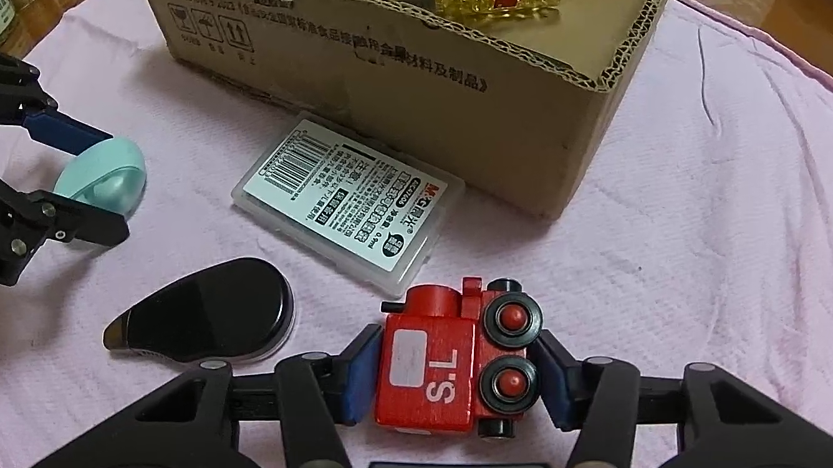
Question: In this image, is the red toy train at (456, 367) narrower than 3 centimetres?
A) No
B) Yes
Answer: A

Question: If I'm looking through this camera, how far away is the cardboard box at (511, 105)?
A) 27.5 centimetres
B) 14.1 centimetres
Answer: B

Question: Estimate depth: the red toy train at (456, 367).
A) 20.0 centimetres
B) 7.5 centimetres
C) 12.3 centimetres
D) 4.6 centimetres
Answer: C

